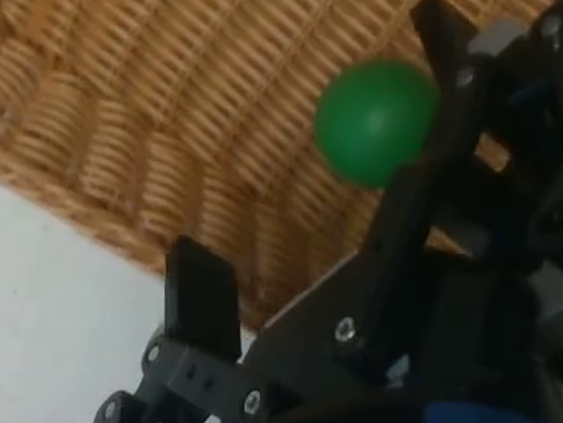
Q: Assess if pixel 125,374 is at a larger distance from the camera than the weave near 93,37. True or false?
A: True
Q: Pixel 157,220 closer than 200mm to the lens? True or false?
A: False
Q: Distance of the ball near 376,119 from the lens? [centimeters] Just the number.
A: 31.4
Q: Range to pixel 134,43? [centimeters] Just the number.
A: 34.3
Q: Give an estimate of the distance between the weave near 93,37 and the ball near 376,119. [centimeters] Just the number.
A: 10.9
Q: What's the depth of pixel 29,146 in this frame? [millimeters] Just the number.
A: 316
